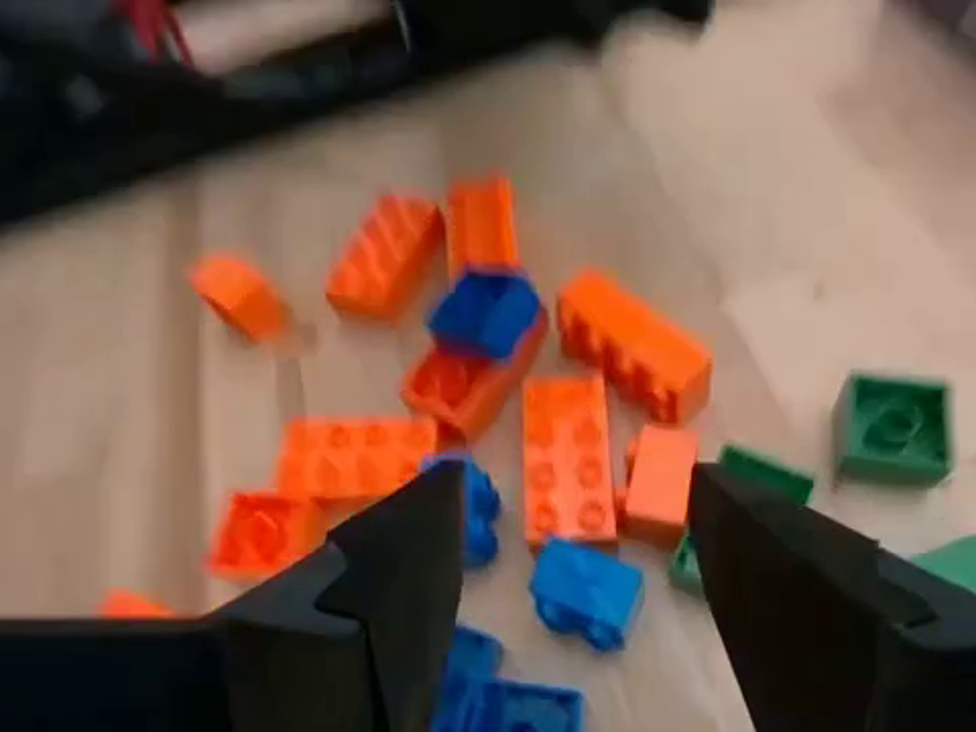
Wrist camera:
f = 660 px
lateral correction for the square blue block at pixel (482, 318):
left
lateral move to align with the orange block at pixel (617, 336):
right 2.4 cm
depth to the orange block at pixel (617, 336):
24.3 cm
